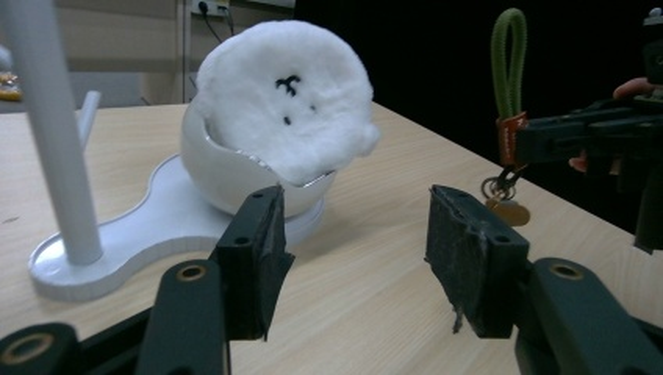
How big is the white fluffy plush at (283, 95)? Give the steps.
Real span ≈ 11.9 cm
Endpoints: (251, 29), (322, 172)
Span in pixels = sqrt((322 - 251)^2 + (172 - 29)^2) = 160 px
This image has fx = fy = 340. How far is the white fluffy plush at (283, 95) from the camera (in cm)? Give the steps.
Depth = focal length * real span / span in pixels = 340 * 11.9 / 160 = 25.3 cm
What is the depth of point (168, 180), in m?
0.321
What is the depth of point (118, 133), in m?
0.399
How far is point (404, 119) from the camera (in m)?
0.690
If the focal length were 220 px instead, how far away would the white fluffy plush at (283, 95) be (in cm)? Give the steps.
Depth = focal length * real span / span in pixels = 220 * 11.9 / 160 = 16.4 cm
